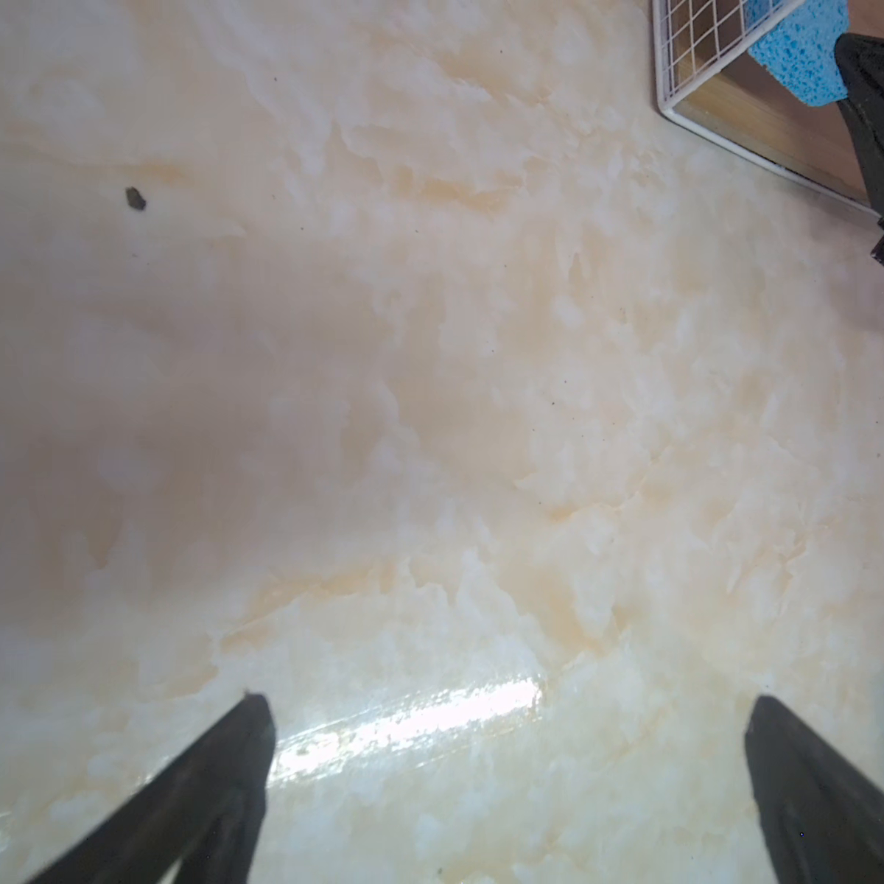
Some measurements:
Operator: Give the horizontal offset in the image from the fingertips to the light-blue sponge at pixel [791, 50].
A. left 13.9 cm
B. right 13.9 cm
Robot: B
Operator: How far ahead along the tool axis is the light-blue sponge at pixel [791, 50] from the TCP?
A. 22.3 cm
B. 10.4 cm
C. 4.9 cm
D. 47.8 cm
Robot: A
Operator: Would the jaws have to travel up or down in the wrist-cam image to be aimed directly at the light-blue sponge at pixel [791, 50]?
A. up
B. down
Robot: A
